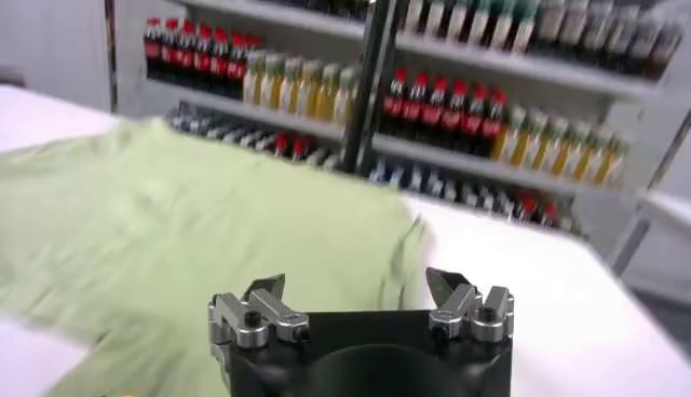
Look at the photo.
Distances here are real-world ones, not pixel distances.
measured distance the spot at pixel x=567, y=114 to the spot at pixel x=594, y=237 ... 490 mm
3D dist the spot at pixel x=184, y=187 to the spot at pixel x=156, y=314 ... 198 mm
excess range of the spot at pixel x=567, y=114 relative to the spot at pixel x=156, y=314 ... 956 mm
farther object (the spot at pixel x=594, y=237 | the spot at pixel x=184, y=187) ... the spot at pixel x=594, y=237
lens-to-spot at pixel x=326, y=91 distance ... 1235 mm
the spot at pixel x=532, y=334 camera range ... 294 mm
